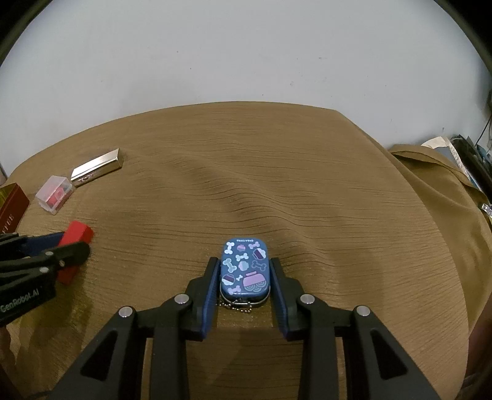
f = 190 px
(1) How much is the width of the small blue tin at (x=245, y=271)?
Solution: 2.7 cm
(2) Find the distance between the small blue tin at (x=245, y=271) and the wrinkled brown cloth at (x=277, y=185).
Solution: 10.0 cm
(3) Can you tell how far the wrinkled brown cloth at (x=277, y=185) is from the camera?
Solution: 17.7 cm
